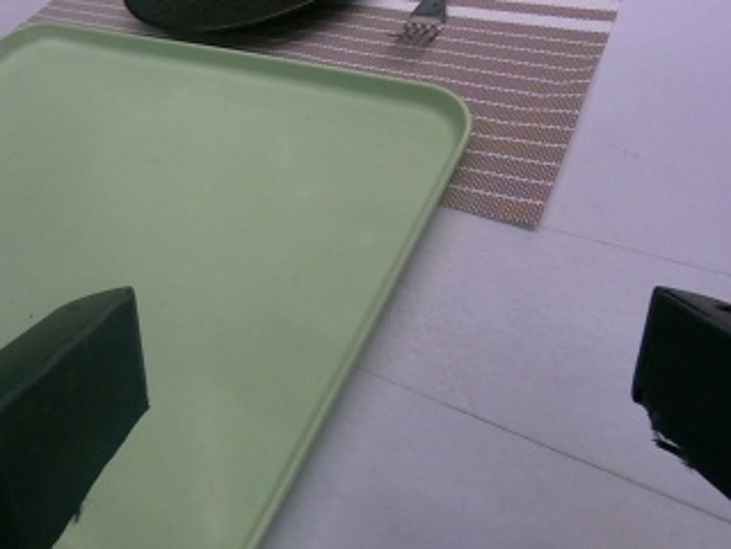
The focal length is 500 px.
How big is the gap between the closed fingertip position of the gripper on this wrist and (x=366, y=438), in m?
0.09

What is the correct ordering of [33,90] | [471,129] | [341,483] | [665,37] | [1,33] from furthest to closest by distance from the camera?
[1,33] → [33,90] → [665,37] → [471,129] → [341,483]

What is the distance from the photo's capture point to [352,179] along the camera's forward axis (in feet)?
0.82

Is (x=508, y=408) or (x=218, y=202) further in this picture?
(x=218, y=202)

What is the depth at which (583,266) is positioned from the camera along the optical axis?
0.21 meters

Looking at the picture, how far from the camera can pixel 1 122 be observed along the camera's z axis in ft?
1.07

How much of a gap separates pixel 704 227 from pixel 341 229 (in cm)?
15.5

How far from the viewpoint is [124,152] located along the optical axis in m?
0.29

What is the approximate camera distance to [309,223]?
0.787ft

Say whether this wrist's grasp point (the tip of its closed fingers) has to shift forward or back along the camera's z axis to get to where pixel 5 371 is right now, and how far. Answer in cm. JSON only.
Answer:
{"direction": "back", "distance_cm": 5.2}

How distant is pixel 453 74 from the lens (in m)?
0.29

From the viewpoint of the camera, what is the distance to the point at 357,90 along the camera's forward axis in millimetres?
282

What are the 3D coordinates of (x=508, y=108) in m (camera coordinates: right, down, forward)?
(0.076, -0.088, 0.268)

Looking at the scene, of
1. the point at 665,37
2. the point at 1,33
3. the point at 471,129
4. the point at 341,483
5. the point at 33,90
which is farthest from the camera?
the point at 1,33

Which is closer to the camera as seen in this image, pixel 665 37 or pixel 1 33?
pixel 665 37

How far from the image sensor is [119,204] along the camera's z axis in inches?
10.47

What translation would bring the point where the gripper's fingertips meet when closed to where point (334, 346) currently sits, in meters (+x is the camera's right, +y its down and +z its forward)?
(-0.016, 0.023, 0.090)

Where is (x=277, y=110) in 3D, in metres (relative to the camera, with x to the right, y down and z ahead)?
(-0.052, -0.096, 0.288)

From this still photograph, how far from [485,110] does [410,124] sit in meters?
0.04

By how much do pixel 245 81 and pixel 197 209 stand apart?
10.3 cm

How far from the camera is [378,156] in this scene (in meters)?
0.26

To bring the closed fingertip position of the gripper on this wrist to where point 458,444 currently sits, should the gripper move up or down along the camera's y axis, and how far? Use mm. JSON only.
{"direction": "down", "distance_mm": 54}

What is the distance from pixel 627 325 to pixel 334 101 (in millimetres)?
190

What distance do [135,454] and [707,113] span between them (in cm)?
30.2

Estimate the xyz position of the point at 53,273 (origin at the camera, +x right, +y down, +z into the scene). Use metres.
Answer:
(-0.160, -0.001, 0.246)

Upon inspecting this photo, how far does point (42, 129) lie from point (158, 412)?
9.17 inches

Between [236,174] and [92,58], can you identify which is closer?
[236,174]
